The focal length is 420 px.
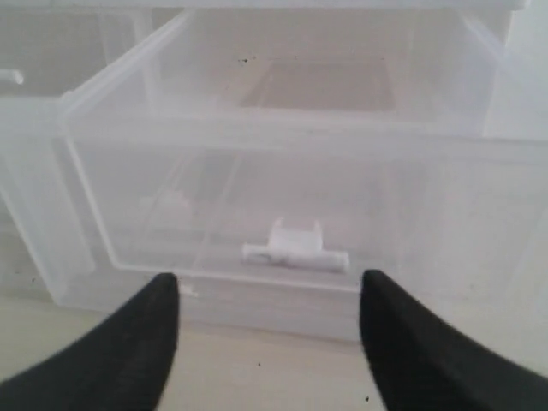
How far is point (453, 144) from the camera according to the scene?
231 millimetres

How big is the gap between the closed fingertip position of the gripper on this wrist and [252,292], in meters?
0.184

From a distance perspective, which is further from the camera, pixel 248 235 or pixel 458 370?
pixel 248 235

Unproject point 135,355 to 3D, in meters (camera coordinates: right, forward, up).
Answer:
(-0.028, 0.087, -0.034)

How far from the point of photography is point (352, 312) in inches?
11.60

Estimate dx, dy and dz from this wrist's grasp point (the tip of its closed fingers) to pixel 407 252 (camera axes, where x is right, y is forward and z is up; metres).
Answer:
(0.085, 0.146, -0.008)

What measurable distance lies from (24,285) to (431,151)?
31.7 centimetres

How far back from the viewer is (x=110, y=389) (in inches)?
2.87

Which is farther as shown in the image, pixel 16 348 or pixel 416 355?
pixel 16 348

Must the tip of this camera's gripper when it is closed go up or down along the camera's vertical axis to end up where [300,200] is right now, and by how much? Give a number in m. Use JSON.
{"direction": "up", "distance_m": 0.024}

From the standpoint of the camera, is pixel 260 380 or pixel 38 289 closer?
pixel 260 380

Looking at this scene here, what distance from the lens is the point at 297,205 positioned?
0.869 ft

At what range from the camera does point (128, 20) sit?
21.3cm

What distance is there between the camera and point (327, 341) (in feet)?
0.982

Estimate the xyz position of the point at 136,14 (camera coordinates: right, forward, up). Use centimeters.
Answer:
(-6.7, 21.0, 8.6)

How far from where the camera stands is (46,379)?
67 mm

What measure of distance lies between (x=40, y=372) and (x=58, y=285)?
0.944ft

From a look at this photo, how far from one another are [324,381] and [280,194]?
122mm

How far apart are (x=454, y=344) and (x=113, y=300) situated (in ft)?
0.950

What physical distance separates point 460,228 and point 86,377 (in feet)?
0.803

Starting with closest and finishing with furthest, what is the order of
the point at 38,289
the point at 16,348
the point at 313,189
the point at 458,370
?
the point at 458,370, the point at 313,189, the point at 16,348, the point at 38,289

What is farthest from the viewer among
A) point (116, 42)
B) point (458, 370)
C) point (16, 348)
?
point (16, 348)

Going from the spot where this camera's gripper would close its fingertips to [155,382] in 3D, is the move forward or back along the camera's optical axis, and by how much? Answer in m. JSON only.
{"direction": "back", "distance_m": 0.020}

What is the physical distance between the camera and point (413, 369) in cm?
8.4

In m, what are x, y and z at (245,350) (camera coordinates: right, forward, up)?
(-0.019, 0.293, -0.112)

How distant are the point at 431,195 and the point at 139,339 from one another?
0.201m

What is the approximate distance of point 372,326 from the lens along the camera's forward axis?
0.108 meters
